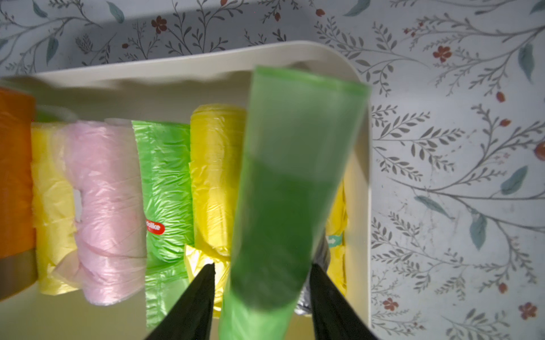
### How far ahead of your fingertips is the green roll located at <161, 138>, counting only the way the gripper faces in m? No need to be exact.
0.06

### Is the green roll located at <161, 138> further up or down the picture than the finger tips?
up

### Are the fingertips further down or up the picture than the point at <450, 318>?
up

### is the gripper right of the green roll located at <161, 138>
yes

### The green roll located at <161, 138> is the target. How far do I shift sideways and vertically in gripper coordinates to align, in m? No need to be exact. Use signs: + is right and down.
[-0.07, -0.04]

